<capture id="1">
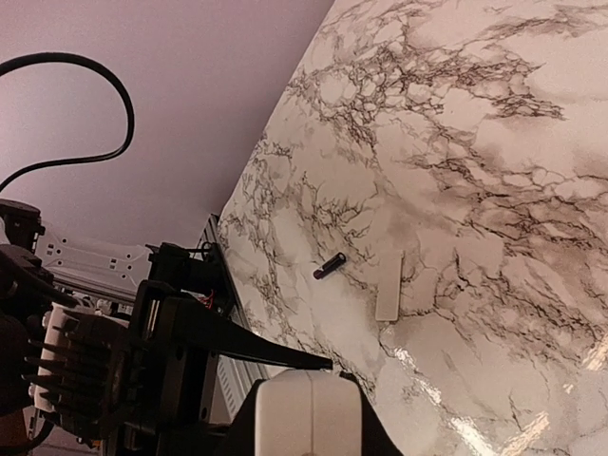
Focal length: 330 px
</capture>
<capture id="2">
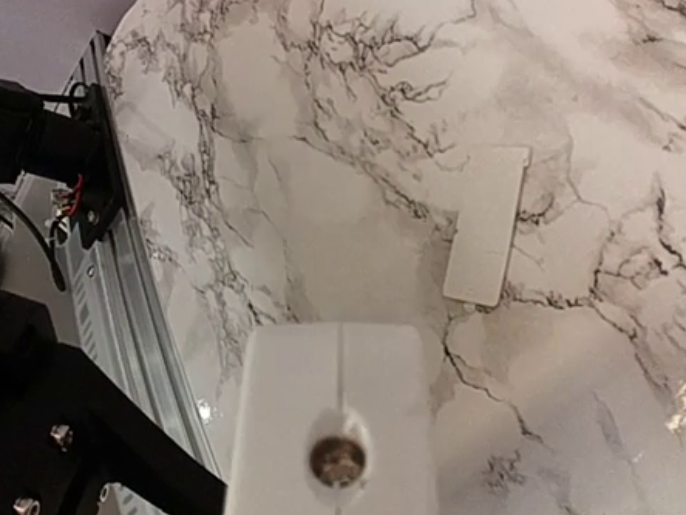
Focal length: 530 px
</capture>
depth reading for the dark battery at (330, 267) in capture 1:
34.1 cm
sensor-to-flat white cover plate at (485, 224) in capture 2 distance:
19.9 cm
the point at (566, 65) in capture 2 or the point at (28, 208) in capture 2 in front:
The point at (566, 65) in capture 2
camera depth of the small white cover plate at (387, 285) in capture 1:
27.3 cm
